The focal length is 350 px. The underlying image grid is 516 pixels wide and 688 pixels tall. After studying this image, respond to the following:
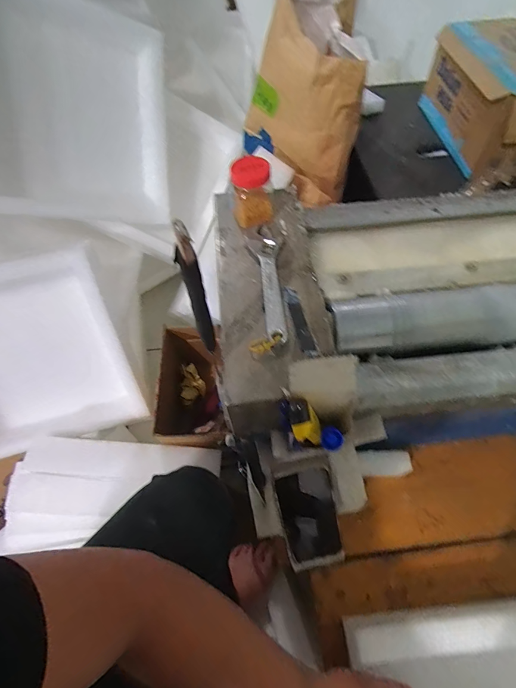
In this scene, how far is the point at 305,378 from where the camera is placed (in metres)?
0.342

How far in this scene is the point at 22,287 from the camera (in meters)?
0.711

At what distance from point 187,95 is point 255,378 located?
1113 mm

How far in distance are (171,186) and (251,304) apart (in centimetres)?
68.9

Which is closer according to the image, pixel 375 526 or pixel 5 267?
pixel 375 526

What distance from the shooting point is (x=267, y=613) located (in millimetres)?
676

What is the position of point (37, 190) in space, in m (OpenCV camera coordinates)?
(-0.446, -0.311, 0.702)

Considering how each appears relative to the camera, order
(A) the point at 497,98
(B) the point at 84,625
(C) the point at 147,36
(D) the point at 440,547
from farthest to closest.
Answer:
(C) the point at 147,36 → (A) the point at 497,98 → (D) the point at 440,547 → (B) the point at 84,625

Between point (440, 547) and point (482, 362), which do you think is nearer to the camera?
point (482, 362)

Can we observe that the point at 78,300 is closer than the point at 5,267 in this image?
No

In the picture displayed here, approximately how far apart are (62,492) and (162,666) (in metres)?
0.530

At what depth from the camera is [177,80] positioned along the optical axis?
102.7 centimetres

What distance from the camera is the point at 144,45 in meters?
0.894

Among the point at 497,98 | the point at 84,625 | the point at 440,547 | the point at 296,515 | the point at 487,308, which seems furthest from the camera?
the point at 497,98

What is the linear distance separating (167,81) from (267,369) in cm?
103.6

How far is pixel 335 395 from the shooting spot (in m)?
0.354

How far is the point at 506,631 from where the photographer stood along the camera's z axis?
41.5cm

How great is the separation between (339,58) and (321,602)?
3.747ft

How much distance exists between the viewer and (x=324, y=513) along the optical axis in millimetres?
634

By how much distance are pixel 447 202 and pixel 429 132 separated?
580 mm

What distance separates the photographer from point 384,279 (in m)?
0.467

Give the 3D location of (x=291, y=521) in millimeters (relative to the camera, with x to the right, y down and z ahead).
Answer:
(62, 334, 652)

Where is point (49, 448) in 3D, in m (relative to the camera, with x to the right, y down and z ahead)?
(-0.474, 0.236, 0.786)
